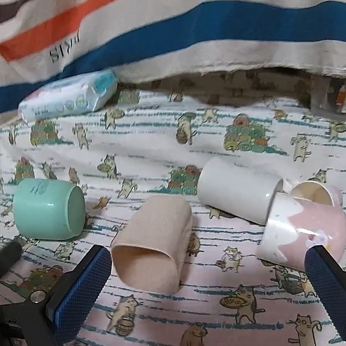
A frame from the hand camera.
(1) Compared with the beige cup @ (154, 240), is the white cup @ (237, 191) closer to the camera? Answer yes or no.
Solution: no
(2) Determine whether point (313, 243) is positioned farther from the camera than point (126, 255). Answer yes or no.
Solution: no
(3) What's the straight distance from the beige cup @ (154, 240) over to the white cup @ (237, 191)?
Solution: 15.1 centimetres
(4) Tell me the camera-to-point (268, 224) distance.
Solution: 21.9 centimetres
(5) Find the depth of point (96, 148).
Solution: 42.4 centimetres
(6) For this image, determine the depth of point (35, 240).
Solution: 31.5 centimetres
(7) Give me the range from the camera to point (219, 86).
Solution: 47.8 centimetres
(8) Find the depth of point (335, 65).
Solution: 24.2 centimetres
